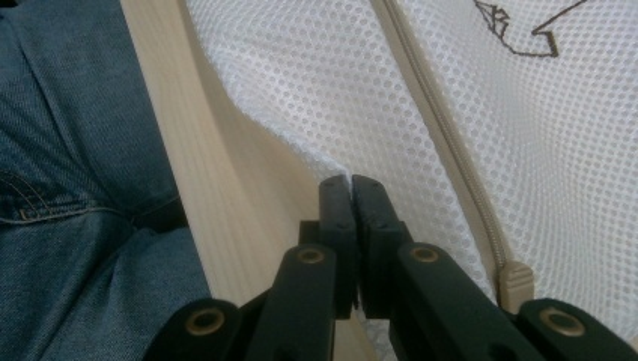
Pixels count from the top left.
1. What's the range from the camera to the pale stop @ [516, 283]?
Looks like 3.8 inches.
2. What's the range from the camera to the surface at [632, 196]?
Looks like 4.8 inches.
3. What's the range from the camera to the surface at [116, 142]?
Looks like 9.7 inches.
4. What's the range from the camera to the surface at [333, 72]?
Looks like 4.3 inches.
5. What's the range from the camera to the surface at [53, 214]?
Looks like 8.4 inches.
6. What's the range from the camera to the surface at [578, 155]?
Looks like 5.6 inches.
